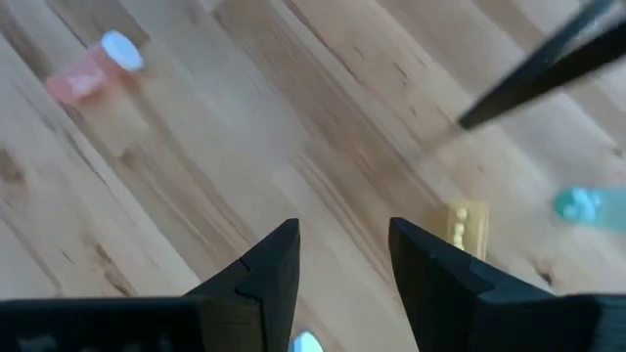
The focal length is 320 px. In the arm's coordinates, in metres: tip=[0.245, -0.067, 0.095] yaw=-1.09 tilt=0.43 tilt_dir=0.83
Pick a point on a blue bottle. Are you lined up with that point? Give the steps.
Blue bottle: pixel (592, 206)
Going straight down, the gripper lands at: (359, 211)
Gap right in the picture ~ 0.145 m
Gap up in the picture ~ 0.005 m
Picture right, in the arm's axes = (cos(yaw), sin(yaw)) = (cos(-1.09), sin(-1.09)) = (0.462, -0.887)
Picture up, in the arm's axes = (-sin(yaw), cos(yaw)) = (0.887, 0.462)
Move = gap right * picture right + gap up * picture up = 0.145 * (0.462, -0.887) + 0.005 * (0.887, 0.462) = (0.071, -0.126) m
New position = tip + move = (0.245, -0.067) + (0.071, -0.126) = (0.316, -0.193) m
Length of the move = sqrt(0.071**2 + (-0.126)**2) = 0.145 m
Lined up (within 0.02 m)? 0.145 >= 0.02, so no
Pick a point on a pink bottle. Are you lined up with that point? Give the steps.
Pink bottle: pixel (113, 59)
Going straight down, the gripper lands at: (359, 211)
Gap right in the picture ~ -0.167 m
Gap up in the picture ~ 0.103 m
Picture right, in the arm's axes = (cos(yaw), sin(yaw)) = (cos(-1.09), sin(-1.09)) = (0.462, -0.887)
Picture up, in the arm's axes = (-sin(yaw), cos(yaw)) = (0.887, 0.462)
Move = gap right * picture right + gap up * picture up = -0.167 * (0.462, -0.887) + 0.103 * (0.887, 0.462) = (0.014, 0.196) m
New position = tip + move = (0.245, -0.067) + (0.014, 0.196) = (0.259, 0.129) m
Length of the move = sqrt(0.014**2 + 0.196**2) = 0.196 m
Lined up (within 0.02 m)? 0.196 >= 0.02, so no
